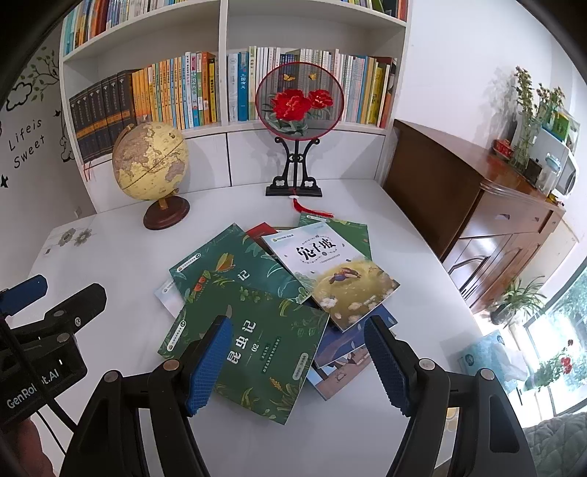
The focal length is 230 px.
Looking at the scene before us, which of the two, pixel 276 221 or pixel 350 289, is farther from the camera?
pixel 276 221

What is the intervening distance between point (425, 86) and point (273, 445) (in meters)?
0.904

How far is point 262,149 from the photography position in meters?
0.559

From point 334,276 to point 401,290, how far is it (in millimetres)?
143

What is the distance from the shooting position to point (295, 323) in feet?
0.967

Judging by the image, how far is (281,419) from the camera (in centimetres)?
22.5

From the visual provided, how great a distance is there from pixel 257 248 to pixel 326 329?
0.176 metres

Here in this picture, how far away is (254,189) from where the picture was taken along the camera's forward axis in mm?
608

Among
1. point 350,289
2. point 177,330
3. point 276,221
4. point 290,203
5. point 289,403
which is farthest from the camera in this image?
point 290,203

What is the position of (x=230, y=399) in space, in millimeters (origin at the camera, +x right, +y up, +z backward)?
(-84, -177, -242)

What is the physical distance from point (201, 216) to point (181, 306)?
0.264m

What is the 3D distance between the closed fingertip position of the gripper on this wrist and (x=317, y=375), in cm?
18.2

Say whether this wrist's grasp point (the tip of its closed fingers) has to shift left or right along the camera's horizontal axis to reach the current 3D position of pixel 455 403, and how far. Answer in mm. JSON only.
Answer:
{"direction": "right", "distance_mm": 57}

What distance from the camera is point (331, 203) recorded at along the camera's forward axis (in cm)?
57.9

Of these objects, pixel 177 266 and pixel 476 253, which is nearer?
pixel 177 266

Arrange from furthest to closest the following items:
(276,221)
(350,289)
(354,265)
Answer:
(276,221)
(354,265)
(350,289)

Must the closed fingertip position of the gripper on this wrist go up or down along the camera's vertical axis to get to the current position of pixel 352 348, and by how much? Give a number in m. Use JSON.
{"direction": "down", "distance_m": 0.088}

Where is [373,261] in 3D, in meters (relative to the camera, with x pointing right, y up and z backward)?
(0.158, -0.002, -0.448)

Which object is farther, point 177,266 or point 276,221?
point 276,221

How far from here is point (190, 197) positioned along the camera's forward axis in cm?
57.0

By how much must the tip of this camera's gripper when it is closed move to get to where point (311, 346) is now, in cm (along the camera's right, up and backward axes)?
(1.8, -7.4, -14.6)

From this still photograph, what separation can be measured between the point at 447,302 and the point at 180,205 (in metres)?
0.664

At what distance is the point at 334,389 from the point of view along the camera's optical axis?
10.10 inches

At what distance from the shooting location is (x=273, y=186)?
23.03 inches

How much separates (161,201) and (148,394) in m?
0.553

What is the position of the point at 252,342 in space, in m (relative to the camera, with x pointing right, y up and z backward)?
(-0.058, -0.110, -0.285)

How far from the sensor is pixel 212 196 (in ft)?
1.896
